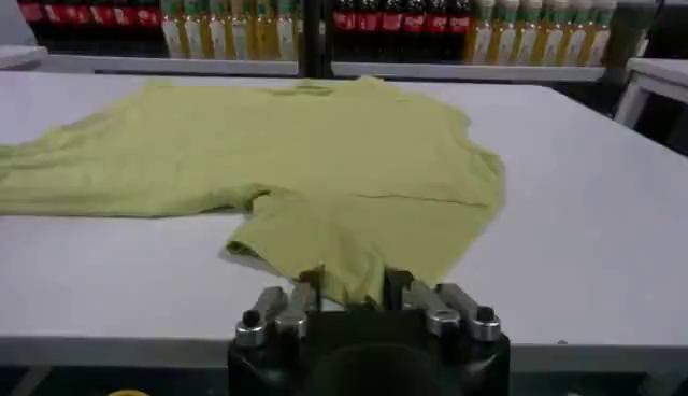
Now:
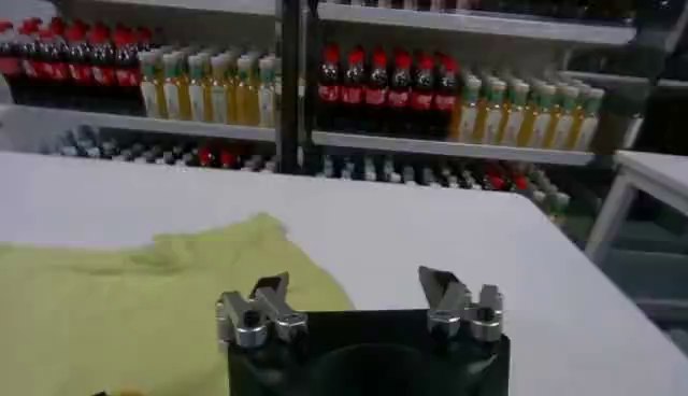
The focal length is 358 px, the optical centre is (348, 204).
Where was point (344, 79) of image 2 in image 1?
[360, 6]
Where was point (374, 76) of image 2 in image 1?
[390, 2]
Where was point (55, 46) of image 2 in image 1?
out of view
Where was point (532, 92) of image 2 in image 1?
[545, 7]
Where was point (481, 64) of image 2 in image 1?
out of view
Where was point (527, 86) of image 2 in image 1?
[540, 2]
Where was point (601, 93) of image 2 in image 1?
[613, 4]
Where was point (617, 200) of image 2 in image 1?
[629, 107]
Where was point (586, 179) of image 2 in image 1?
[596, 95]
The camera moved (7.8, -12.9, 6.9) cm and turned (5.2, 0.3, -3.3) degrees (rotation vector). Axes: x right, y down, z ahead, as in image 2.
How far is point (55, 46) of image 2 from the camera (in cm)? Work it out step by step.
In image 1: out of view, so can't triangulate
Estimated depth ~ 104.6 cm
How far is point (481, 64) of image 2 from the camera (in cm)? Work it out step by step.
In image 1: out of view, so can't triangulate
Estimated depth ~ 131.0 cm
